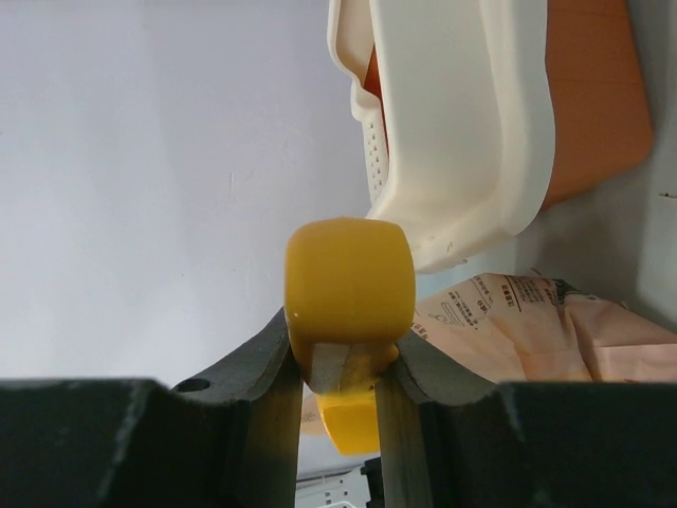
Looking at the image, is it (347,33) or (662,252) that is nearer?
(662,252)

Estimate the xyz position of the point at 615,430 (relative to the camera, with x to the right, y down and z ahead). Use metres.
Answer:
(0.021, 0.014, 0.032)

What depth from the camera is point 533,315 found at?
303 mm

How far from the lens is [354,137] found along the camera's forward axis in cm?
78.0

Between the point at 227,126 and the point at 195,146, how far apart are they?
70mm

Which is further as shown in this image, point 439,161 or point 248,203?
point 248,203

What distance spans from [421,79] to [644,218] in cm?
17.1

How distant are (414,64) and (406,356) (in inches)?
7.34

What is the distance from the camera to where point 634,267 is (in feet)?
0.901

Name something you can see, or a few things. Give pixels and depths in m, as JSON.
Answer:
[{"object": "box", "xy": [465, 127], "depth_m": 0.221}, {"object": "handle", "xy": [349, 286], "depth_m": 0.078}]

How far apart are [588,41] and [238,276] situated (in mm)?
697

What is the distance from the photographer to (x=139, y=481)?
33 millimetres

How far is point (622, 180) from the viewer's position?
0.908ft

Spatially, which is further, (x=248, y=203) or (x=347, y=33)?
(x=248, y=203)

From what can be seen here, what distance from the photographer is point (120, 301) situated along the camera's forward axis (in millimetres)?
799

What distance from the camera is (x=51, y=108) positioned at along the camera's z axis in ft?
2.290

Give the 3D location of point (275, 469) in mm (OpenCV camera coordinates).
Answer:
(-12, 39, 75)

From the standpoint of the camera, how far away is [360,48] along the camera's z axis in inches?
18.05
